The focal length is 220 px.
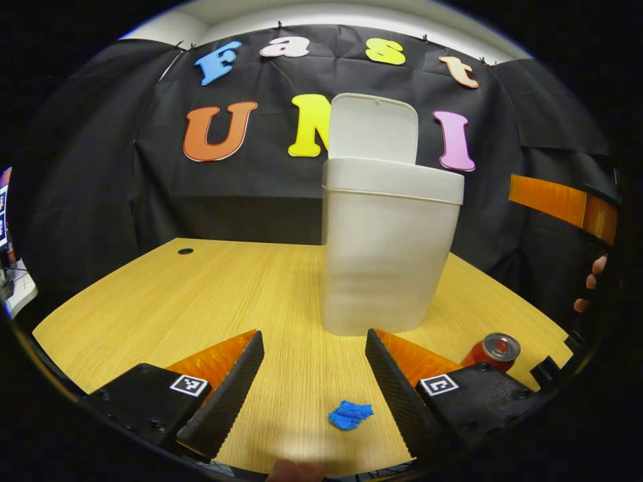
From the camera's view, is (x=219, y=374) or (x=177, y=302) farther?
(x=177, y=302)

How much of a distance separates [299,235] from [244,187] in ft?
0.877

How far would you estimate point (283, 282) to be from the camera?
443mm

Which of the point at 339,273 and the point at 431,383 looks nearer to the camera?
the point at 431,383

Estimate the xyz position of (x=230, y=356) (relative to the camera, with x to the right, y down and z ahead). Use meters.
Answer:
(-0.053, 0.076, 0.100)

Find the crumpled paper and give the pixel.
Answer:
[350,414]

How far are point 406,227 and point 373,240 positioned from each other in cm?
4.5

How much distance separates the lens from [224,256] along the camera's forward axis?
0.550 metres

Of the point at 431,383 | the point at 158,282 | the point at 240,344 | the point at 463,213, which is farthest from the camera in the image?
the point at 463,213

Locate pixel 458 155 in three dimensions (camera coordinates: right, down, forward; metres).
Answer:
(0.489, -0.350, 0.594)

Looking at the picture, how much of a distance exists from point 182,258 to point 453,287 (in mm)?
711

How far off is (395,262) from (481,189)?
0.706m

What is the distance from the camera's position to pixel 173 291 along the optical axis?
0.346m

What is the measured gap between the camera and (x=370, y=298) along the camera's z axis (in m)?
0.273

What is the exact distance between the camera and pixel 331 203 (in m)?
0.241

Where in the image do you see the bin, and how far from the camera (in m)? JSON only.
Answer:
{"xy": [388, 254], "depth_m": 0.251}

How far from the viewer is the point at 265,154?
0.652m

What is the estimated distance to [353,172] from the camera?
0.217 m

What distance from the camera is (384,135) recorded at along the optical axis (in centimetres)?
35.7
